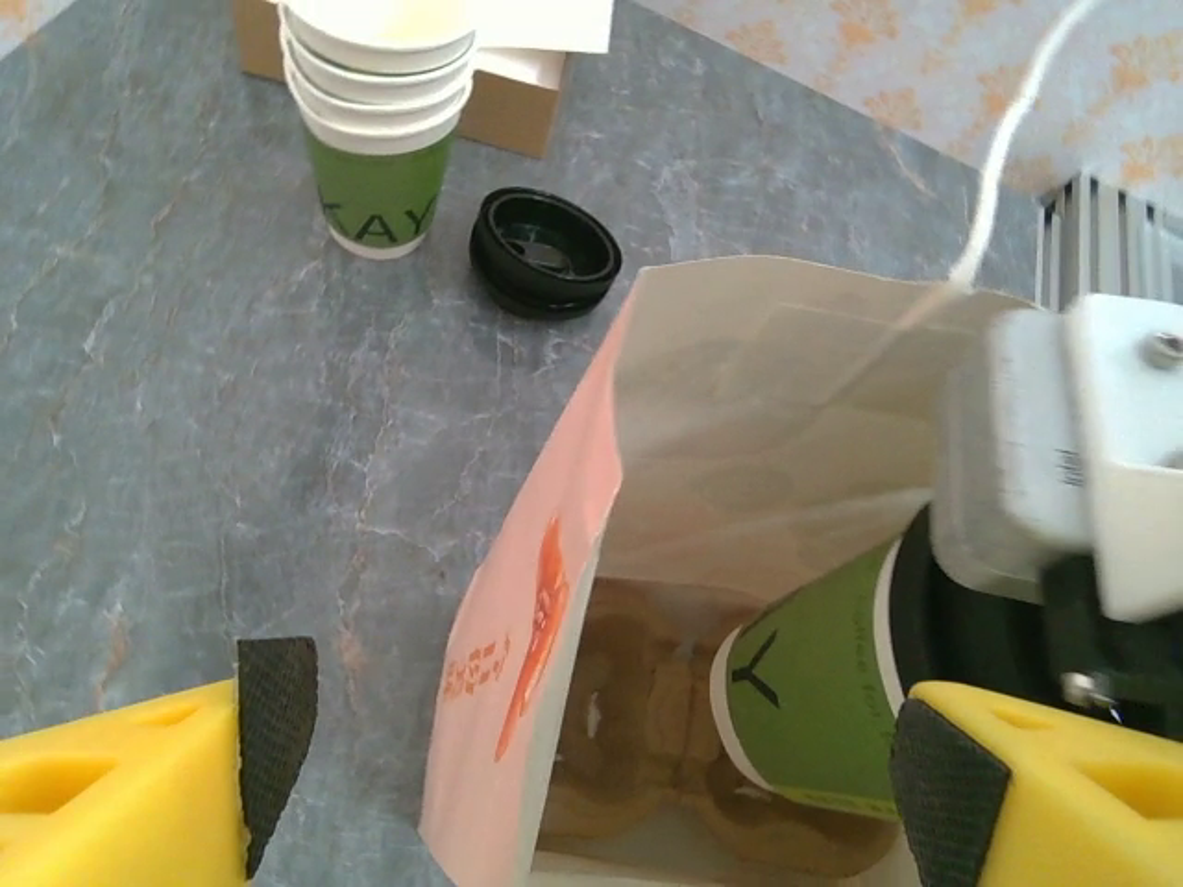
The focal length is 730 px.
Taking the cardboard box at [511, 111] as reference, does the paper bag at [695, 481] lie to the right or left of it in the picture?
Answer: Right.
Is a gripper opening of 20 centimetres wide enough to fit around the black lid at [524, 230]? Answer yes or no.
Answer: Yes.
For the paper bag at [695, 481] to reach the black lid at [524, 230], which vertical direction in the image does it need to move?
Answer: Up.
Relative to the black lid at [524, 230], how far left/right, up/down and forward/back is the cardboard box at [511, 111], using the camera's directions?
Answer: 1.0 centimetres left, 8.4 centimetres up and 2.2 centimetres forward.
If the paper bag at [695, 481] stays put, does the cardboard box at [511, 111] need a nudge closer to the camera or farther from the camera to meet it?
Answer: Closer.
